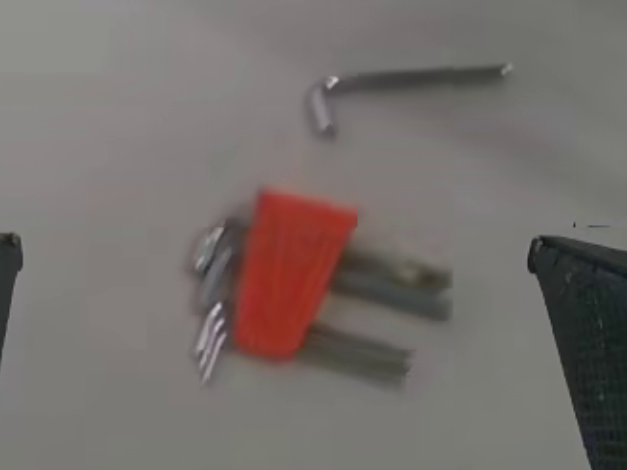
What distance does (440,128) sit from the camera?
0.246m

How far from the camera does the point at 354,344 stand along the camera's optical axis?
0.192 metres

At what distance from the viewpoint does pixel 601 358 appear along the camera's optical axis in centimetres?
9.2

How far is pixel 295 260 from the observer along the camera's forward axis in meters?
0.202

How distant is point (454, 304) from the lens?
0.203 m

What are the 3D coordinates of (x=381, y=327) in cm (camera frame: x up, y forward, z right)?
(-2.3, 19.6, 1.6)

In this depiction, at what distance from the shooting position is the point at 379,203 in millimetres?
223

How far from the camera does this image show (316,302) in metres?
0.195

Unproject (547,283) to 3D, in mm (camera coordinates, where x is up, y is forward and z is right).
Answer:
(-6, 103, 30)

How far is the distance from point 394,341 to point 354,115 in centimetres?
8.3

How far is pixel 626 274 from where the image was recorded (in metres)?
0.086

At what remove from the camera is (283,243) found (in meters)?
0.205

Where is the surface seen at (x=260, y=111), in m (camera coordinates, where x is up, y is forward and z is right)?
(0.039, 0.241, -0.017)
